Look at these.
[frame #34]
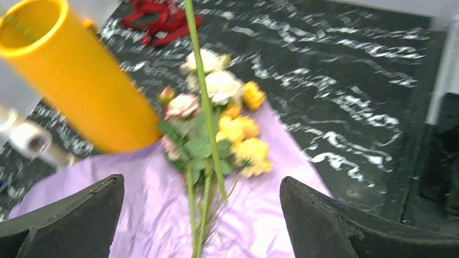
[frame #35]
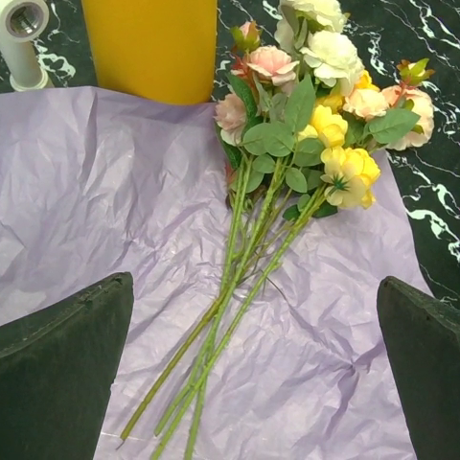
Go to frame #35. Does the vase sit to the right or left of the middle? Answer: left
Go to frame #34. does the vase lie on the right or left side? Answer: left
